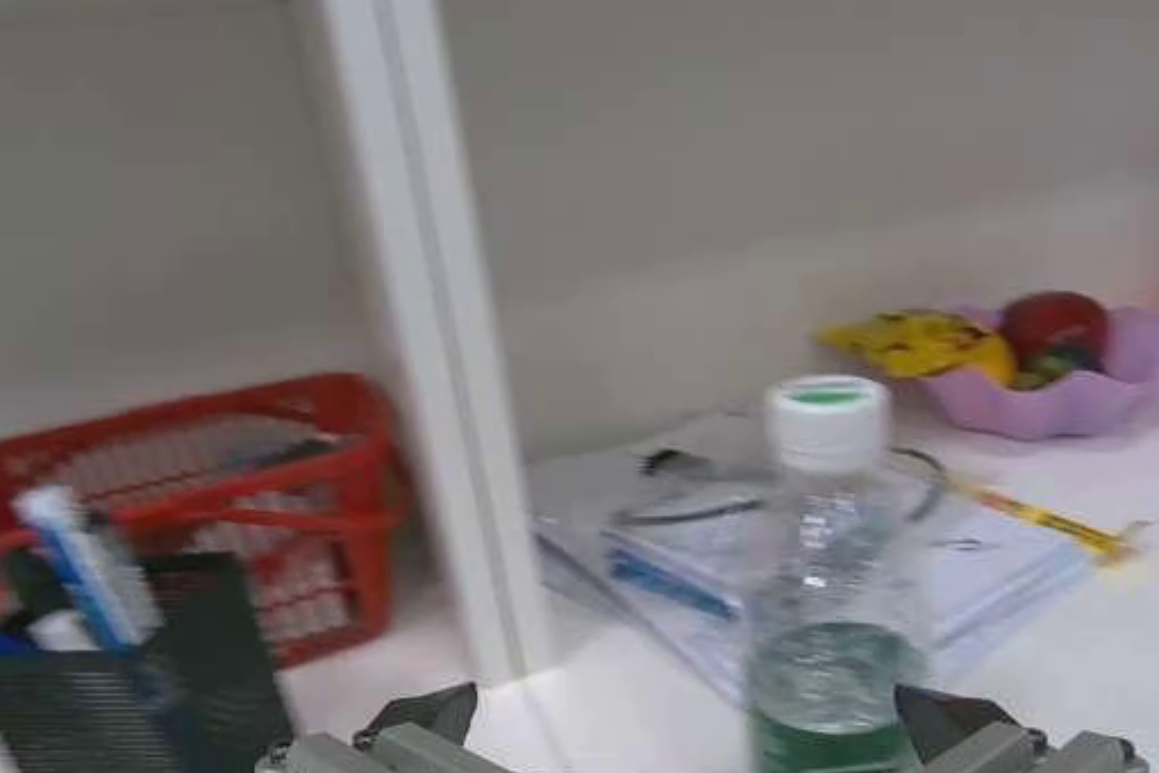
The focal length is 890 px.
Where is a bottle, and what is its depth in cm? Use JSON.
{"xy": [832, 605], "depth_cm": 25.2}
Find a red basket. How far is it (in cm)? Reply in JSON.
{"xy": [348, 489], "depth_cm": 43.8}
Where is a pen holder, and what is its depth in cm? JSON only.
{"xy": [137, 746], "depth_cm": 30.9}
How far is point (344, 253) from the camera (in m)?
0.55
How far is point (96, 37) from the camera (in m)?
0.47
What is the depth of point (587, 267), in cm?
62.2
